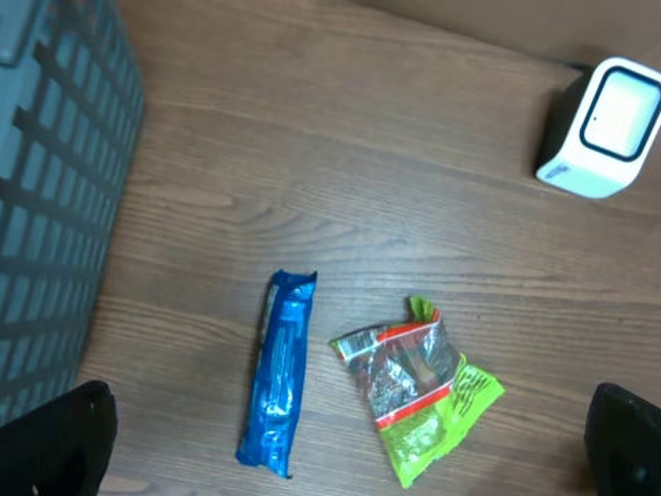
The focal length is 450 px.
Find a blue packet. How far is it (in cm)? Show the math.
Pixel: (277, 390)
Edges: (263, 464), (291, 275)
Span in the image = √((291 − 263)² + (464 − 275)²) = 191 px
Real span ≈ 17.3 cm
Distance from the camera = focal length × real span ÷ span in the image = 450 × 17.3 ÷ 191 = 40.8 cm
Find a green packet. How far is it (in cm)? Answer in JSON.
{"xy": [430, 393], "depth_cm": 42.5}
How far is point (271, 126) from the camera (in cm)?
47.9
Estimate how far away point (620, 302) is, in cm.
51.4
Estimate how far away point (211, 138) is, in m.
0.47
